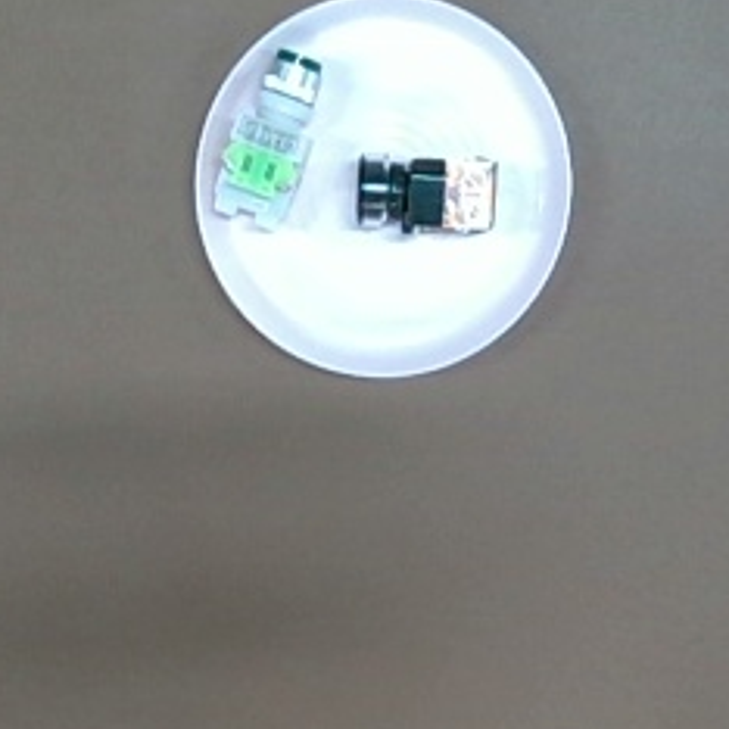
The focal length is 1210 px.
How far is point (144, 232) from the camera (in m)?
0.615
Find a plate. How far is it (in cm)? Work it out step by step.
Pixel: (387, 316)
Edge pixels: (194, 186), (571, 186)
Size in the image = 571 − 194 = 377 px
True size ≈ 18.5 cm
Depth = focal length × true size ÷ size in the image = 1210 × 18.5 ÷ 377 = 59.4 cm
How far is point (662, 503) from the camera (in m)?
0.629
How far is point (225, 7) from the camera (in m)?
0.591
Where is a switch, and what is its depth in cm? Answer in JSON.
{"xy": [428, 194], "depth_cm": 58.6}
